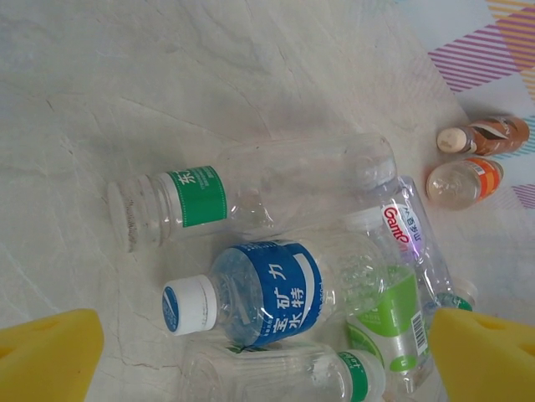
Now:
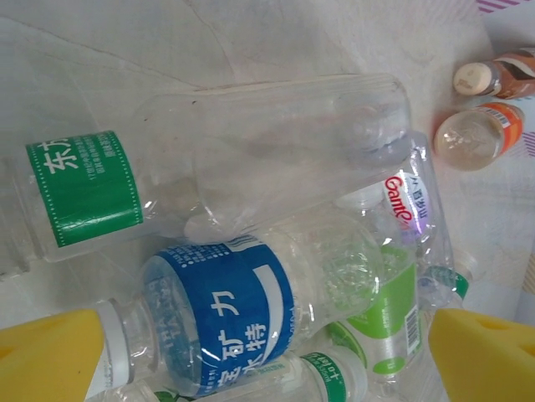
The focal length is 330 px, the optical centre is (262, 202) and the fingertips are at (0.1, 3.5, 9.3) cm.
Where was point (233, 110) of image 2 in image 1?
[278, 154]
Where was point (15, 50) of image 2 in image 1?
[150, 124]
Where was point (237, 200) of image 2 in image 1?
[283, 209]
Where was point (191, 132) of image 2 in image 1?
[255, 166]
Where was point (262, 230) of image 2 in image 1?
[297, 238]
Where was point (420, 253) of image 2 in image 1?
[420, 271]
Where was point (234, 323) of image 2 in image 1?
[283, 284]
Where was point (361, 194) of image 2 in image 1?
[365, 219]
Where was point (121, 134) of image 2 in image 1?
[215, 167]
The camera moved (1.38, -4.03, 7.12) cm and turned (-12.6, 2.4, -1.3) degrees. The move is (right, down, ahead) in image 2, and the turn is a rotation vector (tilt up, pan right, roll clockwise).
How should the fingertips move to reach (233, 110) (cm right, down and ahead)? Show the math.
Match in image 1: (278, 154)
Lens distortion: small
Without the rotation = (278, 154) rotated by (12.6, -2.4, 1.3) degrees = (267, 77)
Shift in x = 267 - 233 = 34 px
Pixels from centre = 267 - 262 = 5 px
Depth = (focal length · move right - pixels from centre · move ahead) / shift = (330 · 1.38 - 5 · 7.12) / 34 = (455.4 - 35.6) / 34 = 419.8 / 34 = 12.3 cm
Right of the camera = (x - centre x) · depth / focal length = (233 - 262) · 12.3 / 330 = -1.1 cm
Down from the camera = (y - centre y) · depth / focal length = (110 - 202) · 12.3 / 330 = -3.4 cm
From the fingertips = (right, down, depth) - fingertips = (-1.1, -3.4, 12.3) - (0.1, 3.5, 9.3) = (-1.2, -6.9, 3.0) cm
If I closed now, would that point be between the fingertips? no
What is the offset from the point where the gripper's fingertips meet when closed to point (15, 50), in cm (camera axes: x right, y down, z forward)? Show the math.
Match in image 1: (150, 124)
Lens distortion: small
Without the rotation = (150, 124) rotated by (12.6, -2.4, 1.3) degrees = (127, 37)
Shift in x = 127 - 15 = 112 px
Pixels from centre = 127 - 262 = -135 px
Depth = (focal length · move right - pixels from centre · move ahead) / shift = (330 · 1.38 - (-135) · 7.12) / 112 = (455.4 - (-961.2)) / 112 = 1416.6 / 112 = 12.6 cm
Right of the camera ≈ -9.6 cm
Down from the camera ≈ -5.9 cm
From the fingertips = (right, down, depth) - fingertips = (-9.6, -5.9, 12.6) - (0.1, 3.5, 9.3) = (-9.7, -9.4, 3.3) cm
If I closed now, would that point be between the fingertips? no
